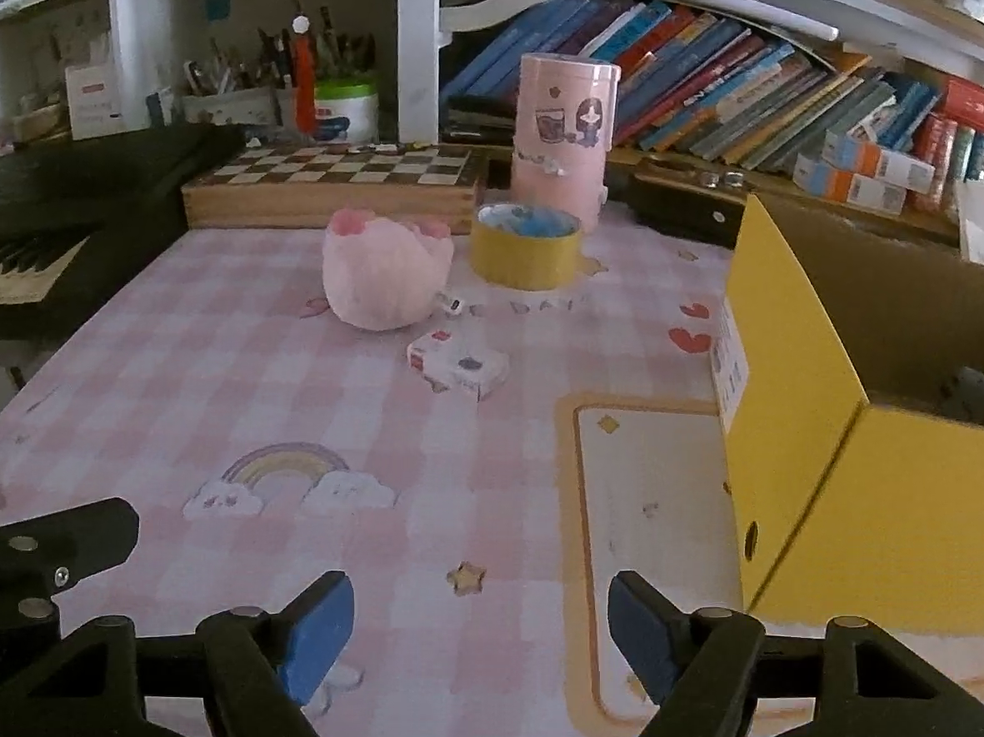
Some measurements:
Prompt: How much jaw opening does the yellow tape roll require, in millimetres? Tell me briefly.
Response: 82 millimetres

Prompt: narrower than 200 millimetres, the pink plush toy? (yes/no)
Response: yes

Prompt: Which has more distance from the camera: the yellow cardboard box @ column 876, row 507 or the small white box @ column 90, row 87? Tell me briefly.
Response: The small white box is further.

